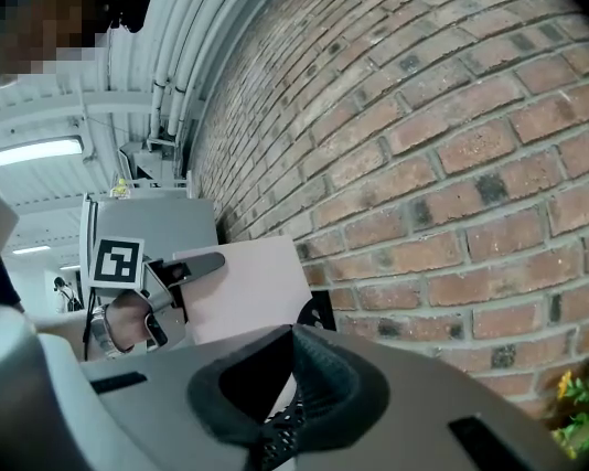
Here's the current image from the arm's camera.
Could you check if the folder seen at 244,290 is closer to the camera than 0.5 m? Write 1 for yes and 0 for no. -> 1
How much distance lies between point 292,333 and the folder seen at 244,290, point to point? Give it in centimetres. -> about 18.5 cm
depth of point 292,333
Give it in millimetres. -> about 96 mm
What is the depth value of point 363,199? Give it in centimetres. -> about 27.4 cm
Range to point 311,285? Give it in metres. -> about 0.379 m
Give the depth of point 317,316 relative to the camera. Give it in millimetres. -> about 302 mm
